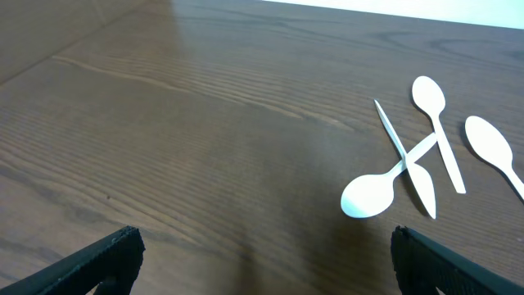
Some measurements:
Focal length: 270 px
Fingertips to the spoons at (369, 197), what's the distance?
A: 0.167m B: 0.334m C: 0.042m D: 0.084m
A
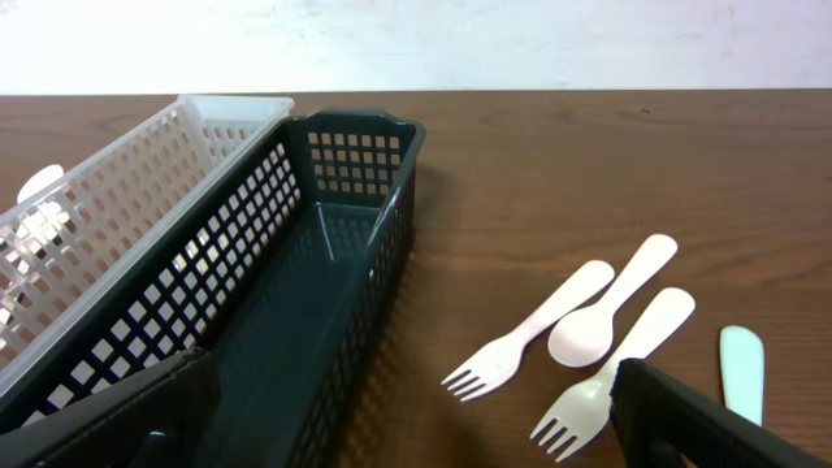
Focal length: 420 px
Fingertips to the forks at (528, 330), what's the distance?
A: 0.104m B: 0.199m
B
